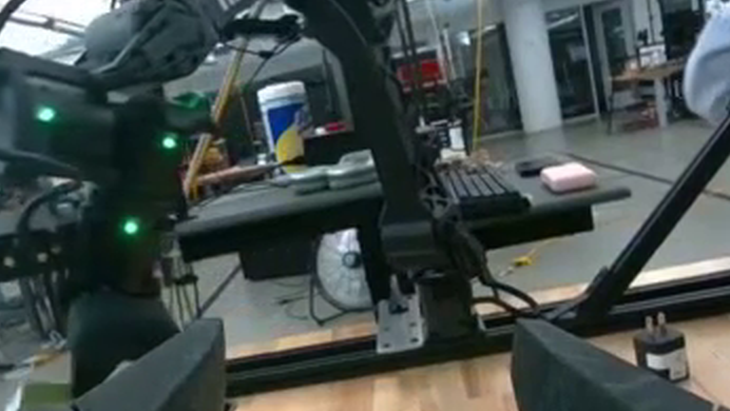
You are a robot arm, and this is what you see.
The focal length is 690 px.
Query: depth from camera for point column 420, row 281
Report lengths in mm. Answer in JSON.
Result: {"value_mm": 733}
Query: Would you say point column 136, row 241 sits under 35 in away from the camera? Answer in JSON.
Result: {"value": true}
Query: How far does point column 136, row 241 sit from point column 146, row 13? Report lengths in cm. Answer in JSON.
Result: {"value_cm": 16.8}
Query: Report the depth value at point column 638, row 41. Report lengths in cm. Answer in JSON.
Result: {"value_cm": 461.4}
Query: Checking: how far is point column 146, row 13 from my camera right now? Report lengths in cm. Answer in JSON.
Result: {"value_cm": 48.0}
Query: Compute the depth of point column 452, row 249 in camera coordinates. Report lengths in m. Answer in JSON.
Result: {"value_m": 0.708}
